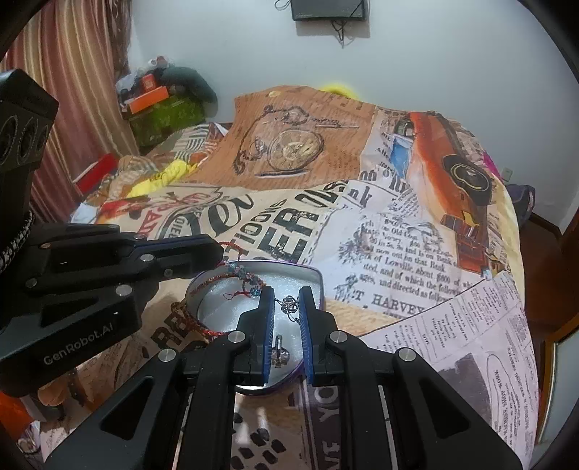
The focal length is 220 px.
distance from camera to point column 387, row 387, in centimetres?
About 6.2 cm.

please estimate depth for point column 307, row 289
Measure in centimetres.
The camera is 11.8 cm from point column 307, row 289.

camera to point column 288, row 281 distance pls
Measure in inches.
I'd estimate 6.3 in.

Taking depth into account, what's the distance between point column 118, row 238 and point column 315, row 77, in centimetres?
approx 139.3 cm

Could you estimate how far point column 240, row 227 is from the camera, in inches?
Somewhere near 9.2 in.

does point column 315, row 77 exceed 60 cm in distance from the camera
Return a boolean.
True

